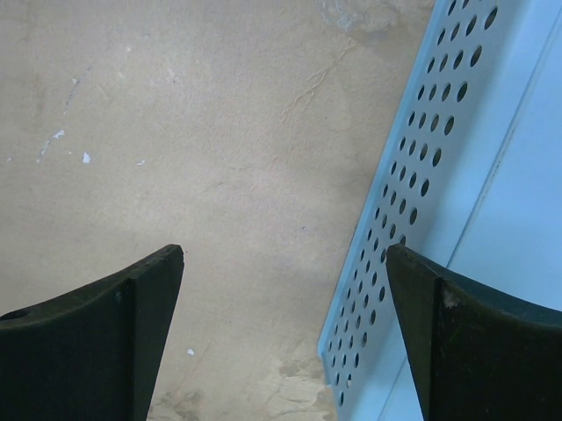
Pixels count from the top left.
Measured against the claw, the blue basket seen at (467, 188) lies right.
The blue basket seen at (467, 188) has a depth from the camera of 0.14 m.
